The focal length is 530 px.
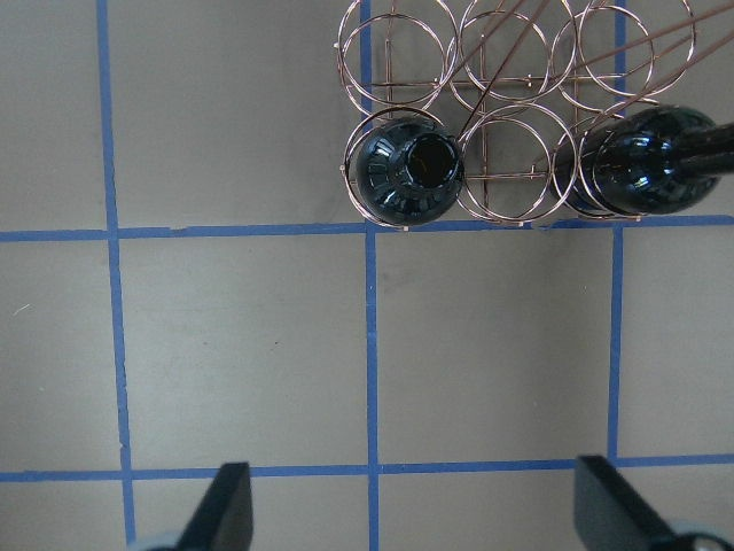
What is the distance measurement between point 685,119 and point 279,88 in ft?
1.101

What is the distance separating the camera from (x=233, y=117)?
0.496m

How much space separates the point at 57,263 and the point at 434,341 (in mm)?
370

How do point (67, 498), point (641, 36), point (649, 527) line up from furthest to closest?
point (67, 498)
point (641, 36)
point (649, 527)

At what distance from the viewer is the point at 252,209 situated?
50.4 centimetres

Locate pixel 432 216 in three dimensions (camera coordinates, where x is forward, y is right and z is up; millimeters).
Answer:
(349, 39, 37)

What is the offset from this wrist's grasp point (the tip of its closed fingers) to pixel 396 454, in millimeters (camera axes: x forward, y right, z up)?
(369, 11, -121)

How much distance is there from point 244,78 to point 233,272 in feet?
0.597

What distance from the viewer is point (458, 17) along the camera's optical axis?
49.3 centimetres

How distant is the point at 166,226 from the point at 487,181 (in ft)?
1.012

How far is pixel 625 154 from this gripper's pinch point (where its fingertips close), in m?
0.282

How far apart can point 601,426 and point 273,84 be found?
0.461m

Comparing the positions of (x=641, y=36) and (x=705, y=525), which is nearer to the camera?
(x=641, y=36)

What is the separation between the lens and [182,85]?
0.493 metres

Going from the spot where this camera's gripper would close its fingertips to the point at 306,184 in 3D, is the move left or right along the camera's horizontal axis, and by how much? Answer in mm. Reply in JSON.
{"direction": "left", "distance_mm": 75}

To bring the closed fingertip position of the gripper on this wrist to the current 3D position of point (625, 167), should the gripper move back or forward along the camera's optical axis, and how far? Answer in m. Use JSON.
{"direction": "forward", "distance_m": 0.191}

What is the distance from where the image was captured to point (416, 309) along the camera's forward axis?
20.26 inches

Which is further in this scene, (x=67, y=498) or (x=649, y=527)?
(x=67, y=498)

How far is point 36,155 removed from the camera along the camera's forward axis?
1.630 ft

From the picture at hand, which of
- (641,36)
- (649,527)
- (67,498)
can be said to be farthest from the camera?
(67,498)

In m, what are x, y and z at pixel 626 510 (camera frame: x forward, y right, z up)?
(0.116, 0.056, -0.052)

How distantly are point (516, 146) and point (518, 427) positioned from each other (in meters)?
0.275

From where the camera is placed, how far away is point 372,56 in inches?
19.38

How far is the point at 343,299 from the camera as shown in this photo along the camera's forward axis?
51.3 cm

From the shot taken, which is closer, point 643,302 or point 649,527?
point 649,527

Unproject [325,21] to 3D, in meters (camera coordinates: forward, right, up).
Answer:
(0.489, -0.045, 0.232)

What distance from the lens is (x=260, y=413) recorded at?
1.716 ft
